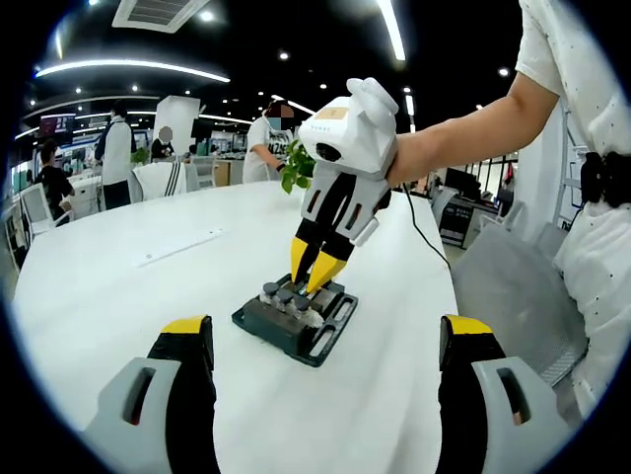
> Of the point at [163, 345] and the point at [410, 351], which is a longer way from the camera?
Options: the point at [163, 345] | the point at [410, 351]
the point at [410, 351]
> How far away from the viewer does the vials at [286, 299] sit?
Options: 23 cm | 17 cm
23 cm
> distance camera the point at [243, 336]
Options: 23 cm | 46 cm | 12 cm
23 cm
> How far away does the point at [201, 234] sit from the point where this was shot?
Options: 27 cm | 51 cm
51 cm
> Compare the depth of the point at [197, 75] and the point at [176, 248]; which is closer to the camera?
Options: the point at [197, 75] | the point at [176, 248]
the point at [176, 248]
